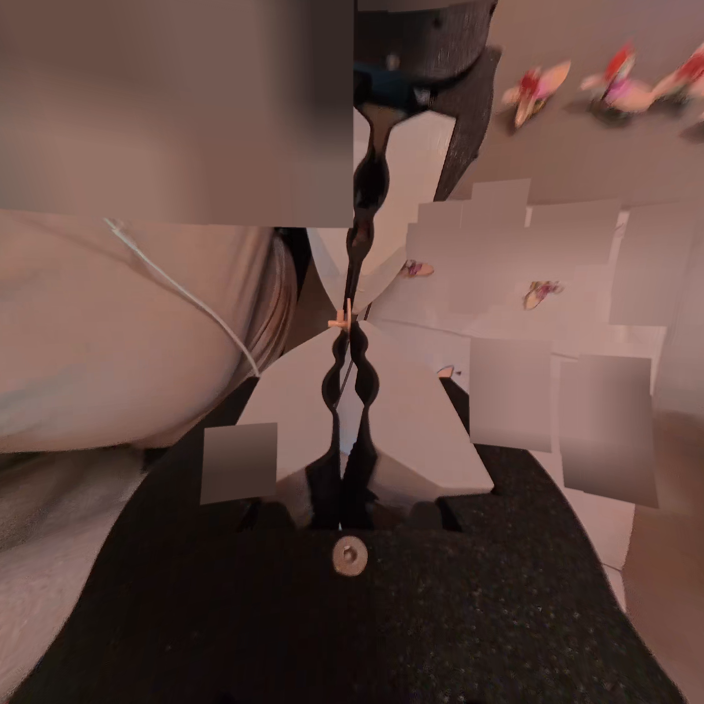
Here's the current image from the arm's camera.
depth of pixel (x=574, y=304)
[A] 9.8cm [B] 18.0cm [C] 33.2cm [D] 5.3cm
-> [B]
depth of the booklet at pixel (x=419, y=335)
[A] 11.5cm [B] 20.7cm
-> [B]
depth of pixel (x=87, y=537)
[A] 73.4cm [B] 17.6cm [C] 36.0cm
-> [B]
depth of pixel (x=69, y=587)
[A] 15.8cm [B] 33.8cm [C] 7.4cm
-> [A]
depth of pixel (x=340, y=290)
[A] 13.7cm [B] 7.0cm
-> [A]
